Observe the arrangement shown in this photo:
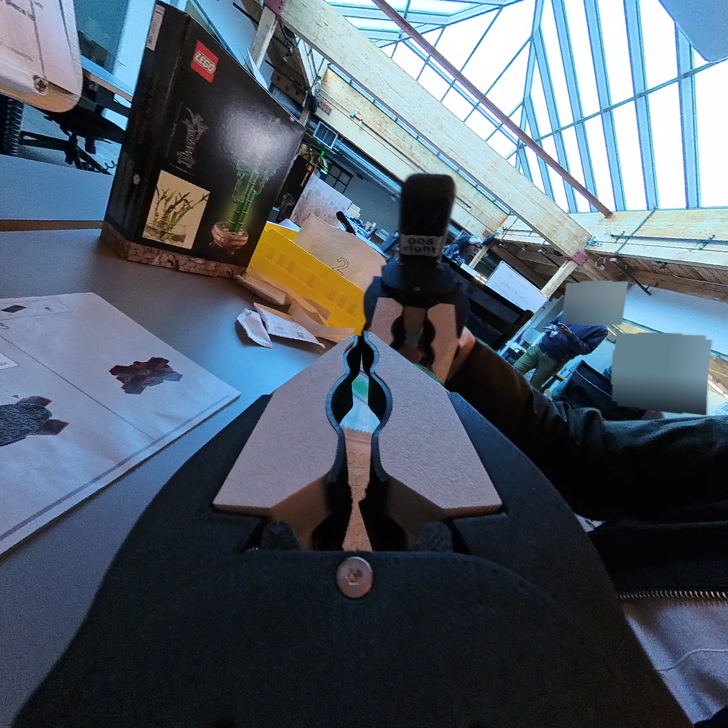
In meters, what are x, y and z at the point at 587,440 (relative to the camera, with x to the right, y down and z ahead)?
(0.297, 0.102, 0.407)

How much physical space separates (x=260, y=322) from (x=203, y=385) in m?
0.174

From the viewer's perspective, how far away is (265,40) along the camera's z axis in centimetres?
487.9

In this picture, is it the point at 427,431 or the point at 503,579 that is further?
the point at 427,431

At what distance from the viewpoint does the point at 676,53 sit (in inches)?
166.94

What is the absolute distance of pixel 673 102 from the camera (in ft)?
15.030

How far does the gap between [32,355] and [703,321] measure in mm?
7231

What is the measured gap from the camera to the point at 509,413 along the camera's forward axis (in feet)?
1.324

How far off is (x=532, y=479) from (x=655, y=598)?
0.385 metres

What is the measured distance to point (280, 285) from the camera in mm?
540

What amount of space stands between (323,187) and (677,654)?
1741mm

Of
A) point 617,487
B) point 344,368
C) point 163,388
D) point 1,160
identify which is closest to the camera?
point 344,368

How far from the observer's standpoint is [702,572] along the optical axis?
0.280 metres

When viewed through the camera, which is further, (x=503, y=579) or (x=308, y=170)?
(x=308, y=170)

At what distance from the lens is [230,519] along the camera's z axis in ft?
0.206

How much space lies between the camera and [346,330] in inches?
21.75

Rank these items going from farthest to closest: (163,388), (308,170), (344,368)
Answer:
(308,170) > (163,388) > (344,368)

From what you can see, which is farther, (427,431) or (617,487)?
(617,487)

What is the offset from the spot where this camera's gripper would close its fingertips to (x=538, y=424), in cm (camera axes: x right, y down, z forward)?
(23.4, 9.6, 25.6)

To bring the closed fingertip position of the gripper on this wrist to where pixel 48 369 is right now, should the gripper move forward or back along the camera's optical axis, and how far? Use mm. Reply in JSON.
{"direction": "forward", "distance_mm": 58}

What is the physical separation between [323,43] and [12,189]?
6.825 meters

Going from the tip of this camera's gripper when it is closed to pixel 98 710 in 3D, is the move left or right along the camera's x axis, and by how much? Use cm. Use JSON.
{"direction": "left", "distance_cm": 3.3}

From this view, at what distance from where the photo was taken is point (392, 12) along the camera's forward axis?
460.5 cm

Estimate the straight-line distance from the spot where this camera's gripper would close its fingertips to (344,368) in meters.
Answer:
0.048

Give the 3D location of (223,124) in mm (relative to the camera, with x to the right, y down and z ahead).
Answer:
(-172, -293, 373)

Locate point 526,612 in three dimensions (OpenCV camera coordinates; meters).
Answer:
(0.024, 0.037, 0.046)

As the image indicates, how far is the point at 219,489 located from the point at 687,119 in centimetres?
751.1
